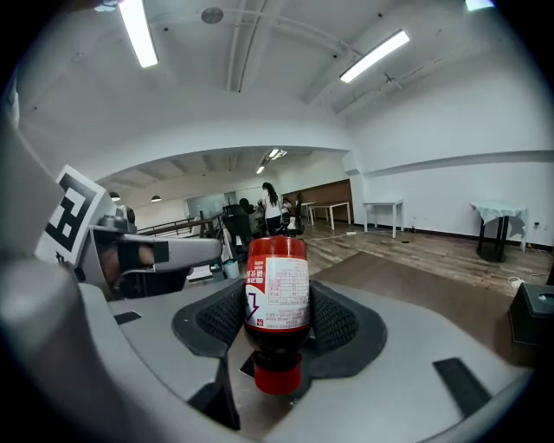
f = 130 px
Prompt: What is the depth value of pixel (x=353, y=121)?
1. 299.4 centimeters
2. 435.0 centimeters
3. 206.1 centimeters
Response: 1

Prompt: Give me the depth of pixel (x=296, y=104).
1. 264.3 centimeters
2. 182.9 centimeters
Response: 1

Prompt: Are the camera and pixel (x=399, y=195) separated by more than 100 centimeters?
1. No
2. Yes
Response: 2

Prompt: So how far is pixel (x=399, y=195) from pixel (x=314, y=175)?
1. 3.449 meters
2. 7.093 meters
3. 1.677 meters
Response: 1

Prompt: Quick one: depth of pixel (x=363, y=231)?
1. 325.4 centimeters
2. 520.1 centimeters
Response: 1

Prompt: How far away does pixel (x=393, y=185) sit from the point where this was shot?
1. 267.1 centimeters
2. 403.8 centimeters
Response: 1

